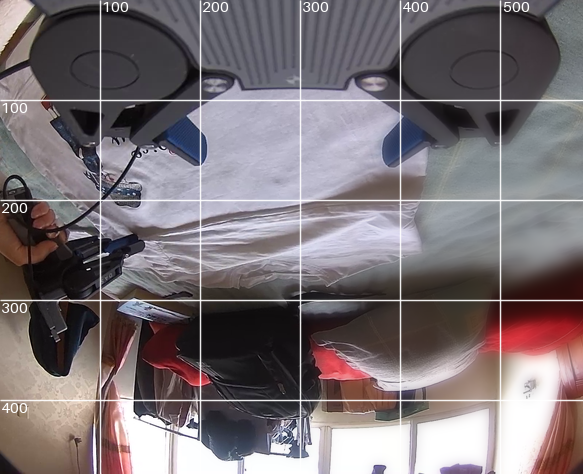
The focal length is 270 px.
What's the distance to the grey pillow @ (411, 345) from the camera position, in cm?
55.1 cm
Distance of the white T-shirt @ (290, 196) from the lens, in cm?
28.5 cm
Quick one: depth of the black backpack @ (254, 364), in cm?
54.7 cm
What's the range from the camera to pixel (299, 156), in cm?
24.0 cm
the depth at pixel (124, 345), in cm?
166.6 cm
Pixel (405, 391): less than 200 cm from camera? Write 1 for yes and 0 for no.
1
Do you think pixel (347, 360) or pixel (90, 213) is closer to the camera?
pixel (90, 213)
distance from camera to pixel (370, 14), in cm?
3.7 cm
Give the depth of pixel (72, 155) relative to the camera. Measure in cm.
22.6 cm
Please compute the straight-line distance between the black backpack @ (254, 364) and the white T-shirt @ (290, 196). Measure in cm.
43.4 cm
